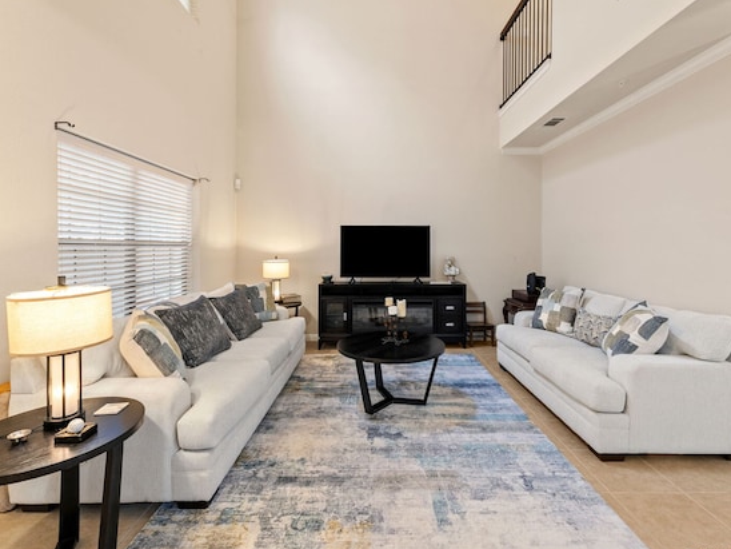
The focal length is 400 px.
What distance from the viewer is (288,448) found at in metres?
2.60

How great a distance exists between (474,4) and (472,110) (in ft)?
4.67

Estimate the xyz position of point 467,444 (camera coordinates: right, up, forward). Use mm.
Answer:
(678, -1123, 2627)

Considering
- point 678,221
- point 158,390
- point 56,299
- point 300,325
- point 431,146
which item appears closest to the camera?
point 56,299

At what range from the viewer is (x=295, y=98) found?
5.57 meters

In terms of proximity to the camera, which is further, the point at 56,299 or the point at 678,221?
the point at 678,221

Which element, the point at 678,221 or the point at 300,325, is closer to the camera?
the point at 678,221

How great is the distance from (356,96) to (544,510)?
5220 millimetres

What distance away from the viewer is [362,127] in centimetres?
557

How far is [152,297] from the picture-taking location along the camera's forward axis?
12.4 ft

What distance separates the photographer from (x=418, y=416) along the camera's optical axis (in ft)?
10.1

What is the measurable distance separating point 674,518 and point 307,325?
4.49 meters

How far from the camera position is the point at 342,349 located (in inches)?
128

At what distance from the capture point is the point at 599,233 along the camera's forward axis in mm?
4146

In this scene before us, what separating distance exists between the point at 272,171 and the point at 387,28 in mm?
2541

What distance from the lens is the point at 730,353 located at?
2433mm

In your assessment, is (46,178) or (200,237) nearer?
(46,178)

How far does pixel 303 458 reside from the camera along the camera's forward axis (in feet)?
8.10

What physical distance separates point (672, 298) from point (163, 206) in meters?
4.56

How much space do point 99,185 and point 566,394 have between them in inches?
147

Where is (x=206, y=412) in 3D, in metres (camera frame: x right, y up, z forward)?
(-0.82, -0.71, 2.07)

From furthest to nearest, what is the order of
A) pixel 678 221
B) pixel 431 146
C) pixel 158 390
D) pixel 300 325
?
1. pixel 431 146
2. pixel 300 325
3. pixel 678 221
4. pixel 158 390

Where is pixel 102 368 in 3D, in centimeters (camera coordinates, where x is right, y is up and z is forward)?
(-146, -52, 224)
